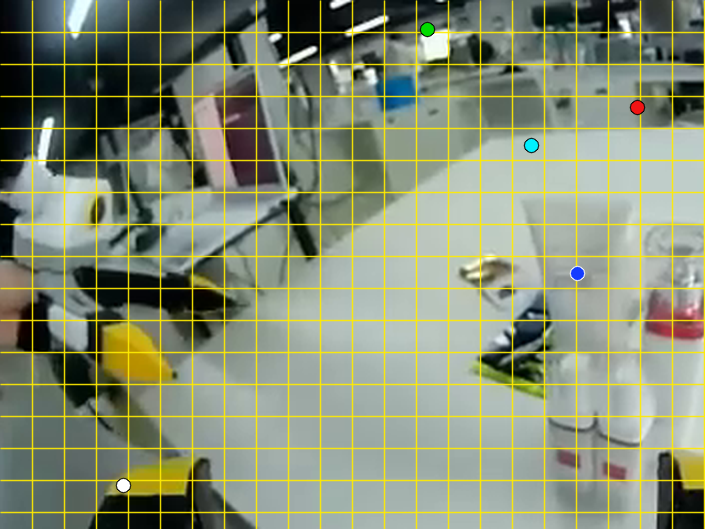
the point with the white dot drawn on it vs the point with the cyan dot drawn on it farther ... the point with the cyan dot drawn on it
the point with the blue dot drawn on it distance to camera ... 20.4 centimetres
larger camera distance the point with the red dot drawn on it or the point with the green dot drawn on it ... the point with the green dot drawn on it
